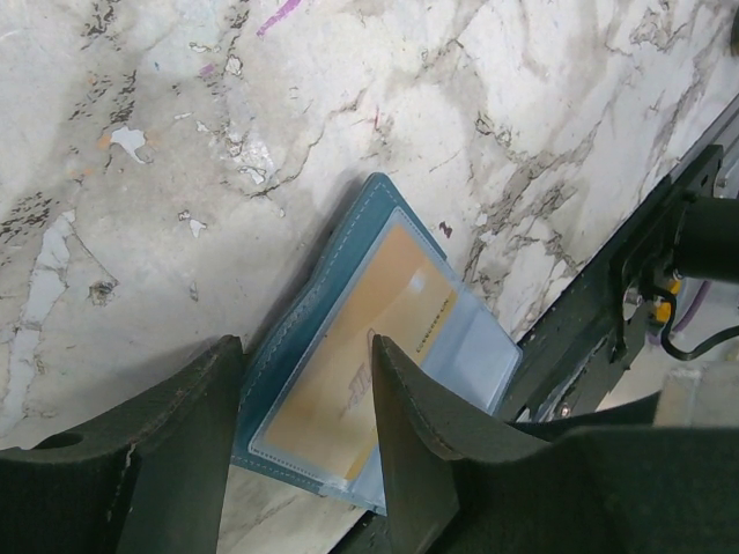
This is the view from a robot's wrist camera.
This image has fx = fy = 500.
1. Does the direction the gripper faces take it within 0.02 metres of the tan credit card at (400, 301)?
No.
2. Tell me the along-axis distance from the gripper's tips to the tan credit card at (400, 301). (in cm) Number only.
3.2
